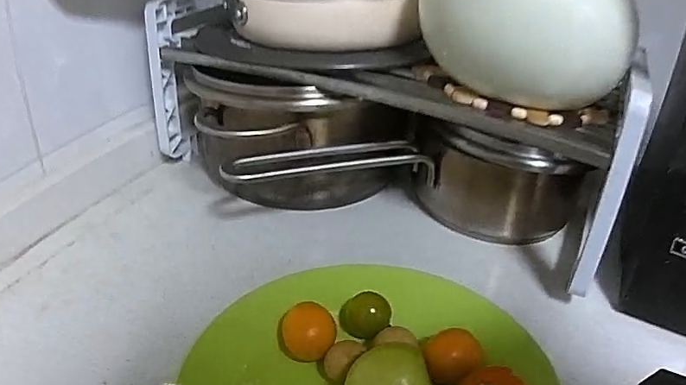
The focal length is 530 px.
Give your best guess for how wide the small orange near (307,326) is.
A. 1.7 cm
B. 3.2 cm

B

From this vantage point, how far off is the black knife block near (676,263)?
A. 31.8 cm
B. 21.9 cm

A

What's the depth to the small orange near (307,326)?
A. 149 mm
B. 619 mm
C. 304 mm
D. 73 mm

C

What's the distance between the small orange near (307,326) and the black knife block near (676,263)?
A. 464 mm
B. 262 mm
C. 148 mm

B

